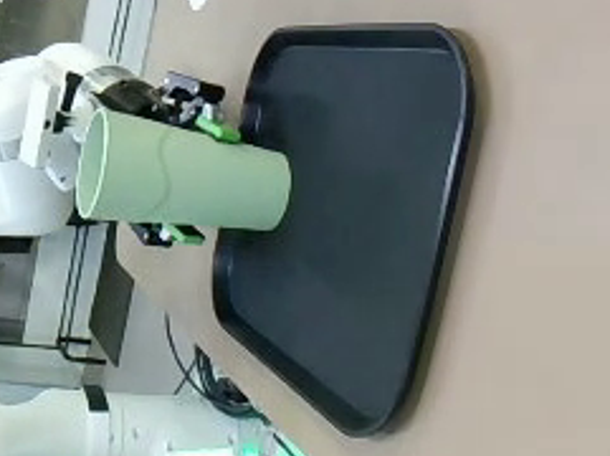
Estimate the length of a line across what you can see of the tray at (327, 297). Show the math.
Actual size ≈ 26.6 cm
Edges: (303, 397), (376, 26)
Size in the image = √((376 - 303)² + (397 - 26)²) = 378 px
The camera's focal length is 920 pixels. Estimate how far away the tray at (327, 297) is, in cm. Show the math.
Distance from the camera = focal length × actual size / size in the image = 920 × 26.6 / 378 = 64.7 cm
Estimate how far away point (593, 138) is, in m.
0.41
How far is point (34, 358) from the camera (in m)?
4.55
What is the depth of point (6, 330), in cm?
466.6
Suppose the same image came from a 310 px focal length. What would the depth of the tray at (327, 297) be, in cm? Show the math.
Distance from the camera = focal length × actual size / size in the image = 310 × 26.6 / 378 = 21.8 cm
